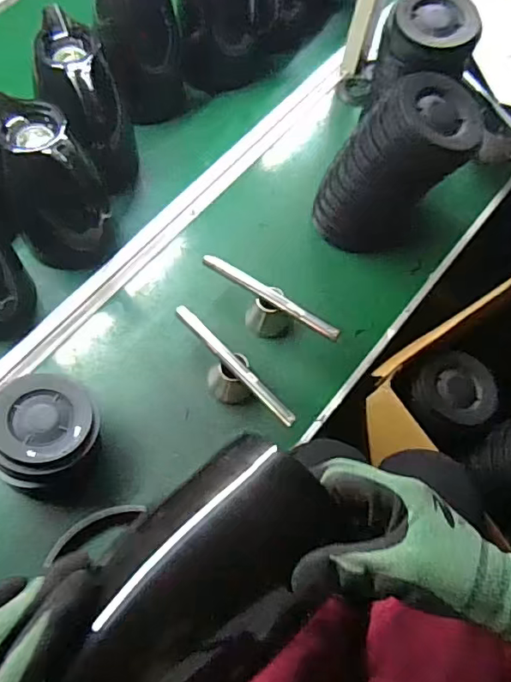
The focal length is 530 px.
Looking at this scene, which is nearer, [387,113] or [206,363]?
[387,113]

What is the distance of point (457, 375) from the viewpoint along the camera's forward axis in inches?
29.66

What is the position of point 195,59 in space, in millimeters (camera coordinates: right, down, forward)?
(-95, -430, 842)

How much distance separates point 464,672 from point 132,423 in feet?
1.465

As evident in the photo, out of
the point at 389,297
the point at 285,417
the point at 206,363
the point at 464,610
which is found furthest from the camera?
the point at 389,297

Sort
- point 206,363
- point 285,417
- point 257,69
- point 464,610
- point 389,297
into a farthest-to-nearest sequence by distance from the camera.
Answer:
point 257,69 → point 389,297 → point 206,363 → point 285,417 → point 464,610

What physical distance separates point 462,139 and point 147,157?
46.6 cm

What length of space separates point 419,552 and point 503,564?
0.051 metres

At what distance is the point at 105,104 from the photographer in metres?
0.711

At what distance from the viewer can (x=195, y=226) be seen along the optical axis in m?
0.799

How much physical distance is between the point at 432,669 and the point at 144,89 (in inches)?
33.12

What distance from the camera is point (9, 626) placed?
0.281 meters

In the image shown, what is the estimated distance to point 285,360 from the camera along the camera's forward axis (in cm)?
73.3

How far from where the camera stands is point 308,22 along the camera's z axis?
37.80 inches

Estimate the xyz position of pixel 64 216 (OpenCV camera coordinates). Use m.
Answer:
(-0.241, -0.154, 0.667)

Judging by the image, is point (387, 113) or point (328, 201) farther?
point (328, 201)

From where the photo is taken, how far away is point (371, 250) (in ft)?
2.643

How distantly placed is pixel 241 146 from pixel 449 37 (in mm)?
324

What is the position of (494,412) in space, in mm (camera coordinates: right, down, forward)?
(314, 96, 713)

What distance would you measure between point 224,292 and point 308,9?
538mm

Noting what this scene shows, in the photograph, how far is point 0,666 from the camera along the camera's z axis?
26.7cm

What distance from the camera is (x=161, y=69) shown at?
2.690ft

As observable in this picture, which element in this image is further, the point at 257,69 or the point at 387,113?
the point at 257,69
